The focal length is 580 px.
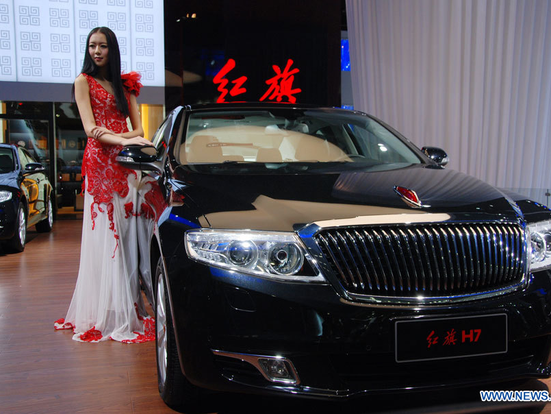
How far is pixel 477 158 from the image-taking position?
508 centimetres

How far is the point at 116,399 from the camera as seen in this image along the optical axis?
2.20 meters

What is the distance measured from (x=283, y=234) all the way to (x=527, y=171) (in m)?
4.13

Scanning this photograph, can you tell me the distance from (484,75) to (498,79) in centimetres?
13

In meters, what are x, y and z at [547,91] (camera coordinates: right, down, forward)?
(2.39, -1.02, 5.08)

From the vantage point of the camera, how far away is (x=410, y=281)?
5.33 feet

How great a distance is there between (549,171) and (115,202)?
390cm

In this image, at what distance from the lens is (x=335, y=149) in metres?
2.70

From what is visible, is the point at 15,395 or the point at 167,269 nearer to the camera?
the point at 167,269

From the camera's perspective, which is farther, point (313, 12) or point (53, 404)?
point (313, 12)

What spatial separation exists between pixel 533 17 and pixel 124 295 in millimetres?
4193

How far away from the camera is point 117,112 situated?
310 cm

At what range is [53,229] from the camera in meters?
8.31

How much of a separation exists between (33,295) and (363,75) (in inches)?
132

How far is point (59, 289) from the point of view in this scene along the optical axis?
426cm

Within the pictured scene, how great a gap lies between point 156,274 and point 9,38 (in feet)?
25.0

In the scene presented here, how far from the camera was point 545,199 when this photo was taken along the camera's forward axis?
203 inches

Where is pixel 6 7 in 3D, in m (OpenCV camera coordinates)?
(-3.96, -2.93, 8.55)

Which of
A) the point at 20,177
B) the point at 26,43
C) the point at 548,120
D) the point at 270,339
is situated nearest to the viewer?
the point at 270,339

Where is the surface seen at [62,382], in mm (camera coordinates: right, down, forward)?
(-874, 718, 2382)

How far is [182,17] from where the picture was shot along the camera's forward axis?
7.09 m

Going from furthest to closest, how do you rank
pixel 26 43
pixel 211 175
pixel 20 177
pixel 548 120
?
1. pixel 26 43
2. pixel 20 177
3. pixel 548 120
4. pixel 211 175

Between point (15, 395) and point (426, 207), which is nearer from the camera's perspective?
point (426, 207)
